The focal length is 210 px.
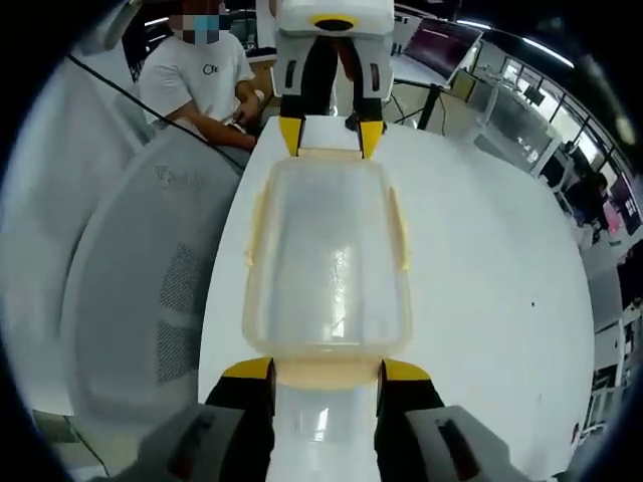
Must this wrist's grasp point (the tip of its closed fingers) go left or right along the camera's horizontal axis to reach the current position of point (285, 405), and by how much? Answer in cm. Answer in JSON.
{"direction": "left", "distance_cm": 5.5}

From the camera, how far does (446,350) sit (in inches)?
9.27

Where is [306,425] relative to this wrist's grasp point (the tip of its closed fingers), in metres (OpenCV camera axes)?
(-0.030, 0.149, 0.065)

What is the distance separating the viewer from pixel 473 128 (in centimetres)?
85.8

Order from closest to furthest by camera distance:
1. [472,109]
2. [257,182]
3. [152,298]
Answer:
1. [152,298]
2. [257,182]
3. [472,109]

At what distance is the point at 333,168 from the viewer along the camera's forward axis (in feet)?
0.597

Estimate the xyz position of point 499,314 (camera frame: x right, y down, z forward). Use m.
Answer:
(0.302, 0.103, 0.256)

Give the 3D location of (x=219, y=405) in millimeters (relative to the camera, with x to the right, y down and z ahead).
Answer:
(-38, 56, 57)

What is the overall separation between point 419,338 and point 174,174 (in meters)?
0.427

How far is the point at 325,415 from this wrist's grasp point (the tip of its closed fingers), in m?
0.154

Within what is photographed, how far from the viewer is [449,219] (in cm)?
33.5

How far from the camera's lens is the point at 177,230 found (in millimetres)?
254

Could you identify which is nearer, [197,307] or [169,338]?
[169,338]

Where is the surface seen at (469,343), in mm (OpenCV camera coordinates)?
(218, 133, 238)

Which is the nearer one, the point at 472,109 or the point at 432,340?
the point at 432,340

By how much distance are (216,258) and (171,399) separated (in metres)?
0.219

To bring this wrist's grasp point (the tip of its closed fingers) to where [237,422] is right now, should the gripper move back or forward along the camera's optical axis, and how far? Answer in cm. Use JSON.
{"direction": "back", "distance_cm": 8.0}

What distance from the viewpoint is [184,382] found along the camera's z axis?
0.679 feet

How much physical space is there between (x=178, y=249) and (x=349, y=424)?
1.068 feet

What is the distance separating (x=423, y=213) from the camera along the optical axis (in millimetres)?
336

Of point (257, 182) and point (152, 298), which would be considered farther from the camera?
point (257, 182)

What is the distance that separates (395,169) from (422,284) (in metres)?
0.240

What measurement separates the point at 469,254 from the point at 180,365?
19.15 inches

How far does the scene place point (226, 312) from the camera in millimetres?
250

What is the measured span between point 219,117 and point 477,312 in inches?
37.94

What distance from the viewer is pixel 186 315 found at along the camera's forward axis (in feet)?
0.814

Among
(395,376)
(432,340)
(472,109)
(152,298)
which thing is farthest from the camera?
(472,109)
